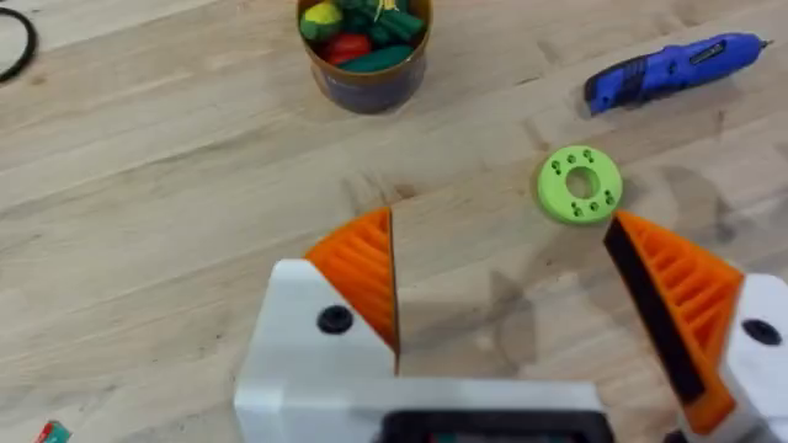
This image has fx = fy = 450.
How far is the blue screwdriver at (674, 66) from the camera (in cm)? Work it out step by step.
Real size ≈ 5.4 cm
Edges: (668, 45), (682, 90)
Size in pixels = √((682 − 668)² + (90 − 45)²) = 47 px
Distance = focal length × real size / size in pixels = 450 × 5.4 / 47 = 51.7 cm
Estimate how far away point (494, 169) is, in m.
0.52
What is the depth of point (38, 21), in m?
0.56
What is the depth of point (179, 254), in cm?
49.2
